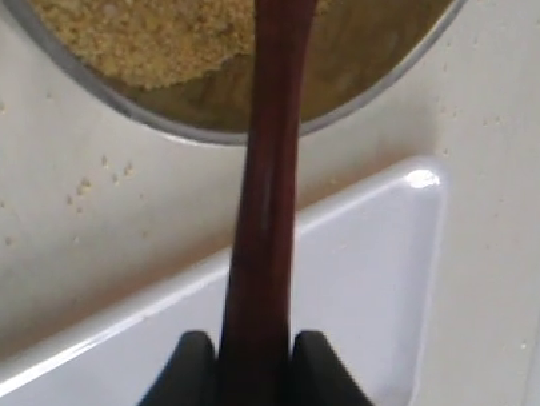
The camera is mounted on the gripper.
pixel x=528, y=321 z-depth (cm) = 49.3
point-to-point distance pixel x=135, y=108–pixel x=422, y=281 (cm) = 26.2
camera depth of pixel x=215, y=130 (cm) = 13.1
